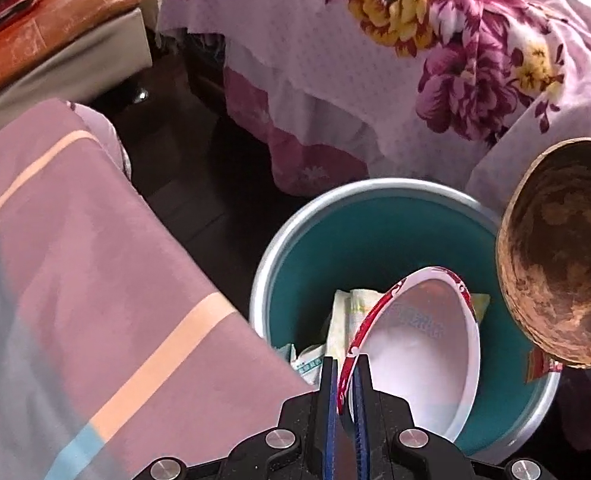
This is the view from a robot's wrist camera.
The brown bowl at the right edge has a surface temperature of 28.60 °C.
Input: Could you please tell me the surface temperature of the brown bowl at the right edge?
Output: 28.60 °C
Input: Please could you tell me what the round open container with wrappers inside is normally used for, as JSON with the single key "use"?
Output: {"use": "collecting rubbish"}
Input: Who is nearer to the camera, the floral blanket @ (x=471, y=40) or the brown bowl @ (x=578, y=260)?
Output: The brown bowl.
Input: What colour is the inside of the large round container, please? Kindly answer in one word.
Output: Teal
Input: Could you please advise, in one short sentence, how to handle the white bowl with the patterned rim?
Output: Grip it gently by the rim so that its thin wall isn't crushed.
